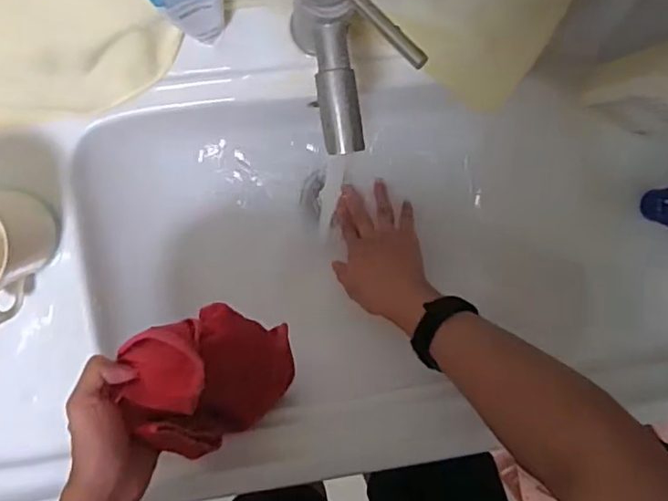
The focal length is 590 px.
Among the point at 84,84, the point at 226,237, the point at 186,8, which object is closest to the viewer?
the point at 186,8

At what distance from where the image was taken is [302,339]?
2.205ft

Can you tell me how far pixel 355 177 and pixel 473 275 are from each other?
17.8 centimetres

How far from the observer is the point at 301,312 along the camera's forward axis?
26.57 inches

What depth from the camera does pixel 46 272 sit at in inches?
21.62

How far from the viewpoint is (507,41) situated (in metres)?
0.510

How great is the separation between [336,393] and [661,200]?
1.271 ft

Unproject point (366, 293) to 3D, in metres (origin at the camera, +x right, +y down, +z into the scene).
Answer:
(0.034, 0.044, 0.604)

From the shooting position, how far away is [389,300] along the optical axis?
0.582 m

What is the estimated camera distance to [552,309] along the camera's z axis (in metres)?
0.573

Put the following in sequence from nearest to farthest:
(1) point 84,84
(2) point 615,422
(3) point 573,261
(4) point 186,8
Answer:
1. (2) point 615,422
2. (4) point 186,8
3. (1) point 84,84
4. (3) point 573,261

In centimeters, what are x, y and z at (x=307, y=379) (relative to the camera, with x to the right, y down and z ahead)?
(-2.8, 14.2, 66.5)

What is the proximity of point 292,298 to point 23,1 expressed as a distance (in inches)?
14.96

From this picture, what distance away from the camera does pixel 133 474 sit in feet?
1.474

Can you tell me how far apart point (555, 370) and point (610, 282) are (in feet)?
0.721

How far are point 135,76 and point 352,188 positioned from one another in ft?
0.871

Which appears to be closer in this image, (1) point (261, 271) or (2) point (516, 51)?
(2) point (516, 51)

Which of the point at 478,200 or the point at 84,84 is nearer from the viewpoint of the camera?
the point at 84,84

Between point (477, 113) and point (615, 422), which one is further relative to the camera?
point (477, 113)

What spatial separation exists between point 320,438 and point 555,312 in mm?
282

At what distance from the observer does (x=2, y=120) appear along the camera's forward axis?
0.517 meters

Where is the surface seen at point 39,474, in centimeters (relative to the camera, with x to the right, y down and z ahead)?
(-26.8, 20.5, 56.7)

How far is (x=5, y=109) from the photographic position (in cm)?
50.8
